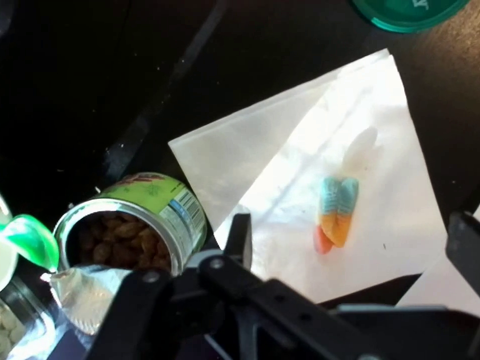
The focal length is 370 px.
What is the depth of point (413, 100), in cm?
25.2
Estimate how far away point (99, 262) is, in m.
0.257
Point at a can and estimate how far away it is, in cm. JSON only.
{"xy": [178, 210], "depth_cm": 25.2}
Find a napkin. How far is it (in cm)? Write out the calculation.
Position in the image: (391, 210)
Edge pixels: (216, 240), (421, 152)
Apparent size = sqrt((421 - 216)^2 + (240 - 152)^2) = 223 px
Real size ≈ 17.1 cm
Depth = focal length * real size / apparent size = 370 * 17.1 / 223 = 28.4 cm
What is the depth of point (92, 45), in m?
0.256
